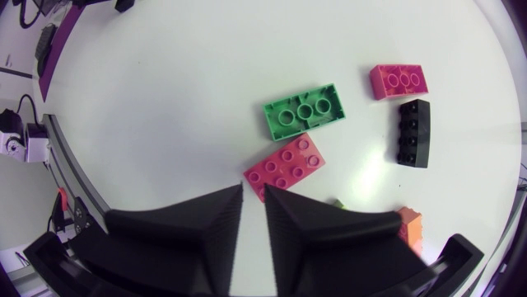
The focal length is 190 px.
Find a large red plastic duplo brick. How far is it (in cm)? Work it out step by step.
Location: (286, 167)
Edge pixels: (252, 189), (316, 147)
Span in the image = sqrt((316 - 252)^2 + (189 - 147)^2) = 77 px
Real span ≈ 6.4 cm
Distance = focal length * real span / span in the image = 190 * 6.4 / 77 = 15.8 cm
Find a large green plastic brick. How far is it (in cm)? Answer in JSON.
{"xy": [305, 110], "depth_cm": 15.2}
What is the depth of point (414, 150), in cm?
12.5
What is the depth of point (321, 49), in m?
0.166
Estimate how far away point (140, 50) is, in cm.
19.8
